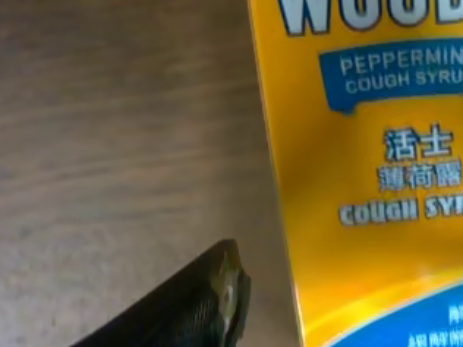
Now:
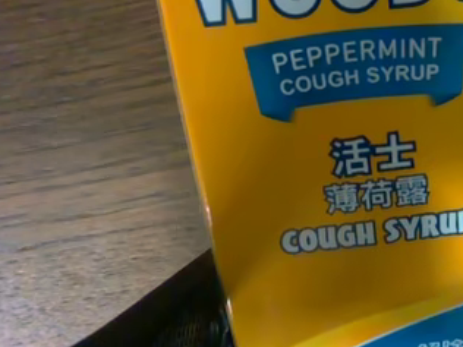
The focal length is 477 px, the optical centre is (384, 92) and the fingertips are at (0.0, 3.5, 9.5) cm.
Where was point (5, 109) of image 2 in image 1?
[125, 92]
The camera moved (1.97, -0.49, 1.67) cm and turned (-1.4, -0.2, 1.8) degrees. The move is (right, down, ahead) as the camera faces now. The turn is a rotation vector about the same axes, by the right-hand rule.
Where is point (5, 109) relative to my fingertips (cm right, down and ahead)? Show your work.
Match in image 1: (125, 92)
Lens distortion: small
With the camera's turn undone = (125, 92) rotated by (1.4, 0.2, -1.8) degrees = (127, 88)
Disparity in x = 127 - 5 = 122 px
Pixels from centre = 127 - 384 = -257 px
Depth = (focal length · move right - pixels from centre · move ahead) / disparity = (477 · 1.97 - (-257) · 1.67) / 122 = (939.69 - (-429.19)) / 122 = 1368.88 / 122 = 11.2 cm
Right of the camera = (x - centre x) · depth / focal length = (5 - 384) · 11.2 / 477 = -8.9 cm
Down from the camera = (y - centre y) · depth / focal length = (109 - 92) · 11.2 / 477 = 0.4 cm
From the fingertips = (right, down, depth) - fingertips = (-8.9, 0.4, 11.2) - (0.0, 3.5, 9.5) = (-8.9, -3.1, 1.7) cm
Is that point where the fingertips would close? no
